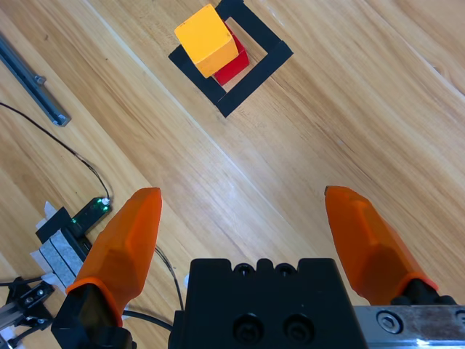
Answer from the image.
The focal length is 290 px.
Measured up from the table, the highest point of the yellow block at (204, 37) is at 0.080 m.
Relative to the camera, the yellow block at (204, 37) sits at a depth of 0.245 m.
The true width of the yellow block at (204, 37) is 0.040 m.
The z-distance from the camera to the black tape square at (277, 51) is 0.313 m.
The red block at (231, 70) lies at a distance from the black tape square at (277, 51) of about 0.057 m.
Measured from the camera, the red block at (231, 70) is 0.304 m away.
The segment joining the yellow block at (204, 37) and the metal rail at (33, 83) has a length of 0.248 m.
